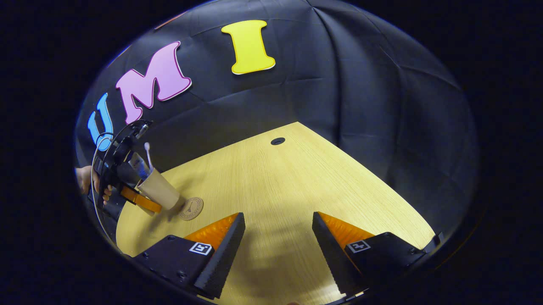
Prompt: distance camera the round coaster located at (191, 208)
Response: 11.3 in

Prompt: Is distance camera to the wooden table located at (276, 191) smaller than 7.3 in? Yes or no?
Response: No

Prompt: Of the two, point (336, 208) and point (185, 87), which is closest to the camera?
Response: Point (336, 208)

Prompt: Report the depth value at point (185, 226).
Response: 9.2 in

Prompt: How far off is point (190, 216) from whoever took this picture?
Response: 10.4 in

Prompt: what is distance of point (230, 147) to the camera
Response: 21.9 in

